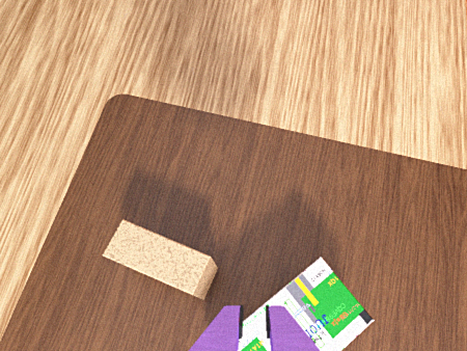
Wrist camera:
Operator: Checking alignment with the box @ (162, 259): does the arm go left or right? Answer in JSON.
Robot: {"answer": "left"}
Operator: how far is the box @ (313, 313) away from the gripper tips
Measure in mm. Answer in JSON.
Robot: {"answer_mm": 89}
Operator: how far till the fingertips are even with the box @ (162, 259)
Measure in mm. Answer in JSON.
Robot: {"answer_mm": 95}
